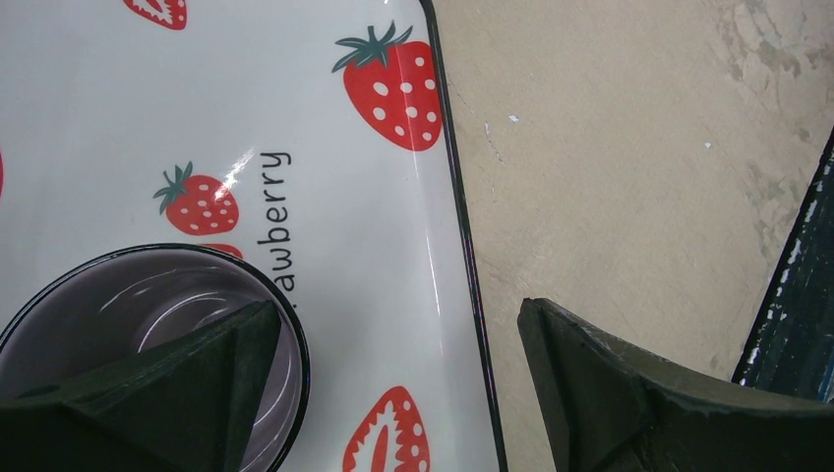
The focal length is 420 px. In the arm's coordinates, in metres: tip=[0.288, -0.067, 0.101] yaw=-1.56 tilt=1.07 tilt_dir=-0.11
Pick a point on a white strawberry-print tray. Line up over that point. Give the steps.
White strawberry-print tray: pixel (227, 125)
Going straight down, the gripper lands at: (373, 321)
Gap right in the picture ~ -0.085 m
Gap up in the picture ~ 0.104 m
Picture right, in the arm's axes = (cos(yaw), sin(yaw)) = (cos(-1.56), sin(-1.56)) = (0.011, -1.000)
Picture up, in the arm's axes = (-sin(yaw), cos(yaw)) = (1.000, 0.011)
Move = gap right * picture right + gap up * picture up = -0.085 * (0.011, -1.000) + 0.104 * (1.000, 0.011) = (0.103, 0.086) m
Target = tip + move = (0.288, -0.067) + (0.103, 0.086) = (0.391, 0.019) m
Length of the move = sqrt(0.103**2 + 0.086**2) = 0.134 m
Already lined up (within 0.02 m)? 0.134 >= 0.02, so no
